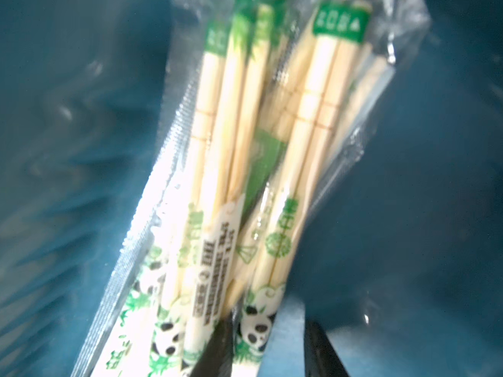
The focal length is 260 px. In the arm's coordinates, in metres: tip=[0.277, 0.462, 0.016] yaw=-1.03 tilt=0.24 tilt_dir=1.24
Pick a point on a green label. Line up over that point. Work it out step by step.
Green label: at (341, 21)
Going straight down, the gripper lands at: (268, 331)
Gap right in the image: about 0.018 m
Gap up in the image: about 0.092 m
Image right, in the arm's axes = (cos(yaw), sin(yaw)) = (cos(-1.03), sin(-1.03)) = (0.515, -0.857)
Image up, in the arm's axes = (-sin(yaw), cos(yaw)) = (0.857, 0.515)
Move = gap right * image right + gap up * image up = 0.018 * (0.515, -0.857) + 0.092 * (0.857, 0.515) = (0.088, 0.032) m
Target = tip + move = (0.277, 0.462) + (0.088, 0.032) = (0.365, 0.494) m
Length of the move = sqrt(0.088^2 + 0.032^2) = 0.094 m
Lined up already (within 0.02 m)? 0.094 >= 0.02, so no
